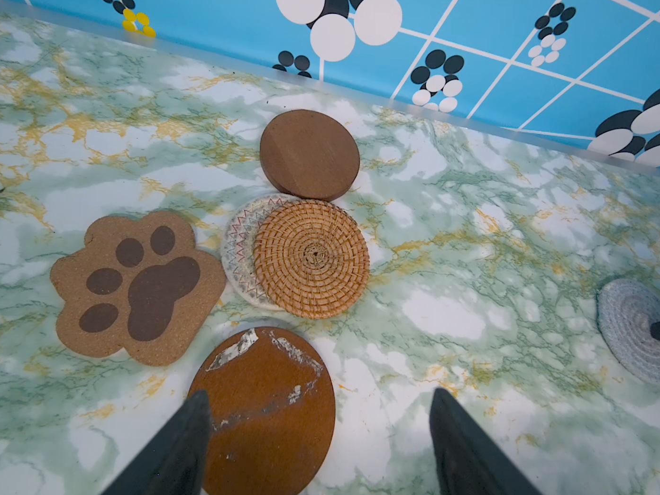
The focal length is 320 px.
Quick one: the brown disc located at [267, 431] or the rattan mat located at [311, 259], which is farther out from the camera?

The rattan mat.

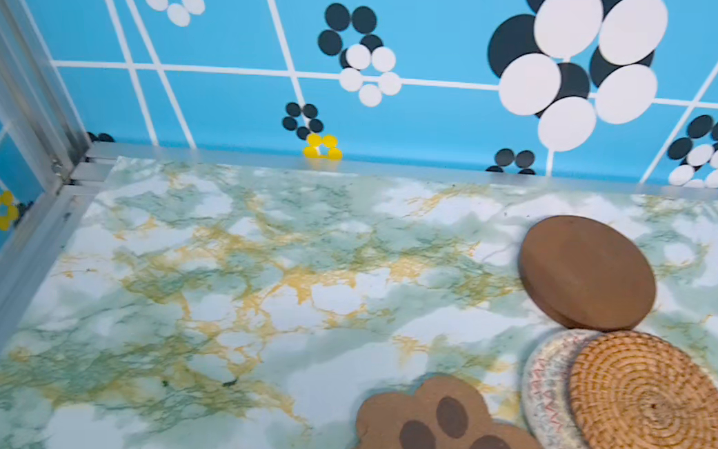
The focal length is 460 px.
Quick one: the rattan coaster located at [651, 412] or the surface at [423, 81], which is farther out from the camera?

The surface at [423, 81].

